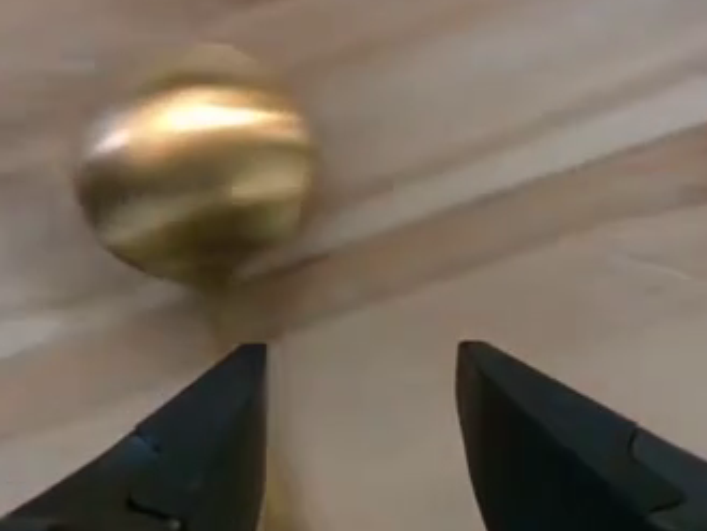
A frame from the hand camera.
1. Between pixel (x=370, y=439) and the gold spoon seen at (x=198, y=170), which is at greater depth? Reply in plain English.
Between pixel (x=370, y=439) and the gold spoon seen at (x=198, y=170), the one lying at greater depth is pixel (x=370, y=439).
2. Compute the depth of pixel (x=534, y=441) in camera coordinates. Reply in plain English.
Looking through the camera, pixel (x=534, y=441) is about 8.1 cm away.
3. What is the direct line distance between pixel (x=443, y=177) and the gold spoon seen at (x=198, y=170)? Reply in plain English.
Going straight from pixel (x=443, y=177) to the gold spoon seen at (x=198, y=170) covers 4.5 cm.
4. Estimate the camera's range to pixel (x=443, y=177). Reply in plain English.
The camera depth at pixel (x=443, y=177) is 12.7 cm.
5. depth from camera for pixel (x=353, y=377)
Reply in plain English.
The z-distance from the camera to pixel (x=353, y=377) is 13.4 cm.
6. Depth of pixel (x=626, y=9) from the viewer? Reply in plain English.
Seen from the camera, pixel (x=626, y=9) lies at a depth of 12.4 cm.
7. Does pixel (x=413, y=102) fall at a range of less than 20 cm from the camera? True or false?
True
